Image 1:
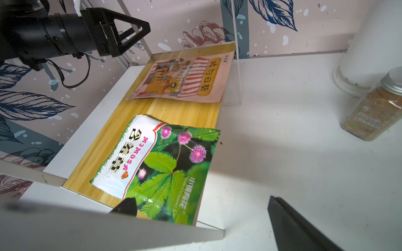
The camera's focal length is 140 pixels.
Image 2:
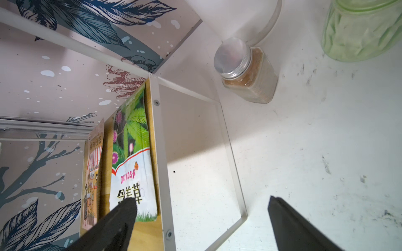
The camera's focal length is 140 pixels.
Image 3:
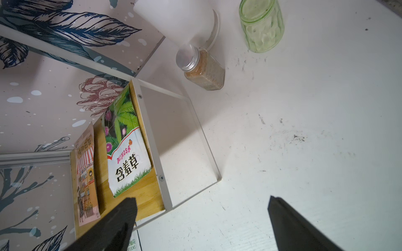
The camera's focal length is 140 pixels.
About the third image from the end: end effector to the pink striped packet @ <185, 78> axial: 18.8 cm
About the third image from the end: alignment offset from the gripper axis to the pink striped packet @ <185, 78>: left 3.0 cm, up 4.5 cm
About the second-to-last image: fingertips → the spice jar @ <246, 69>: 13.5 cm
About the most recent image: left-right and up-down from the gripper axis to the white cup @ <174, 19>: left 5.3 cm, up 13.2 cm
